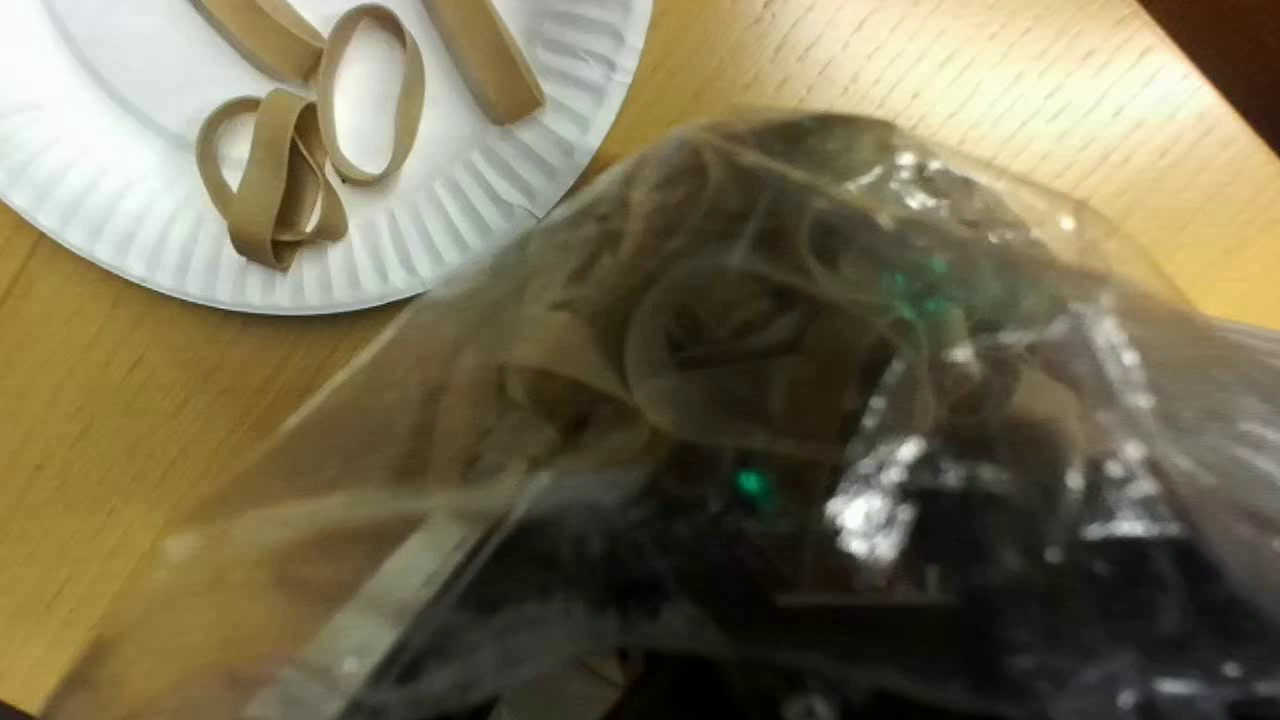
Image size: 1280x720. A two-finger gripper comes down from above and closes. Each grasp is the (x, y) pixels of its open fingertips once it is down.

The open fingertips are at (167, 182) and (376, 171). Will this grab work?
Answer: Yes

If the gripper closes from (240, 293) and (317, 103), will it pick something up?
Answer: No

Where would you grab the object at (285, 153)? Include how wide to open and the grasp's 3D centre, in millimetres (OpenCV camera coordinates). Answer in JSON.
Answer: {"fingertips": [[202, 177], [343, 184]], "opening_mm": 42, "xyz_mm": [-112, -55, 224]}

